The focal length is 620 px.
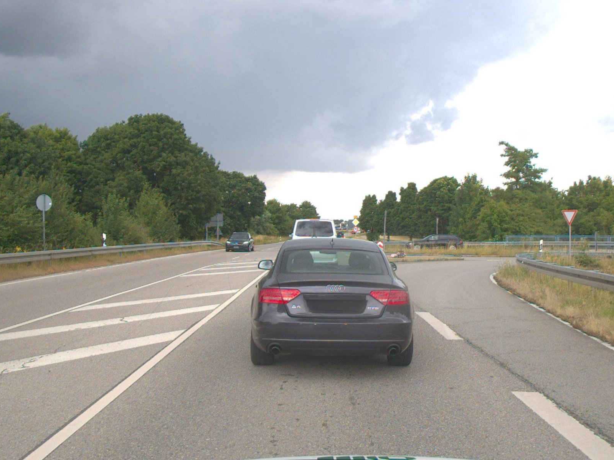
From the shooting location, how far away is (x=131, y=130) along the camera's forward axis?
60.0 meters

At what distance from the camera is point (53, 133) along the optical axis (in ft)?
199

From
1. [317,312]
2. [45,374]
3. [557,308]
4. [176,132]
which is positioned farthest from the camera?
[176,132]

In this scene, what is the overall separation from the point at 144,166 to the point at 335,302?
53.9 meters

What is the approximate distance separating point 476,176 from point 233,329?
7115 centimetres

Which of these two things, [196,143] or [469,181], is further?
[469,181]

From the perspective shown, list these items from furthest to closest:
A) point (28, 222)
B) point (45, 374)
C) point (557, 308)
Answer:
point (28, 222), point (557, 308), point (45, 374)

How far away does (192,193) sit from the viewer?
55810mm

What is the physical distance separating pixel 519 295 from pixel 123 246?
2105 cm

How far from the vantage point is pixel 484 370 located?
6.62 metres

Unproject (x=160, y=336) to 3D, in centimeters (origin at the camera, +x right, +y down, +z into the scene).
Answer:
(-209, 145, 894)

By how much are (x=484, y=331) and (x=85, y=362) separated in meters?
5.71

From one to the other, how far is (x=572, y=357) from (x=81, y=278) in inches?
642

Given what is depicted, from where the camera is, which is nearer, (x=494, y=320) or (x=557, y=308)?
(x=494, y=320)

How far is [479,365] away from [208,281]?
1280cm

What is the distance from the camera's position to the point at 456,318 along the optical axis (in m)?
10.9

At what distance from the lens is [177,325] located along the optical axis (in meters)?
10.1

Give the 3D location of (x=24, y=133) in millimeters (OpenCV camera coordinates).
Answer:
(-22706, -7422, 50909)

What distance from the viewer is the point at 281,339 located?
5966 millimetres

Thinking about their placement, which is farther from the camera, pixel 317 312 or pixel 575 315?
pixel 575 315

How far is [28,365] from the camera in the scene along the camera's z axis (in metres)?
7.02

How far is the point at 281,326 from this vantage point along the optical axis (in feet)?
19.8

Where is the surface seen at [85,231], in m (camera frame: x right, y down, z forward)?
(-10.61, 0.06, 30.14)
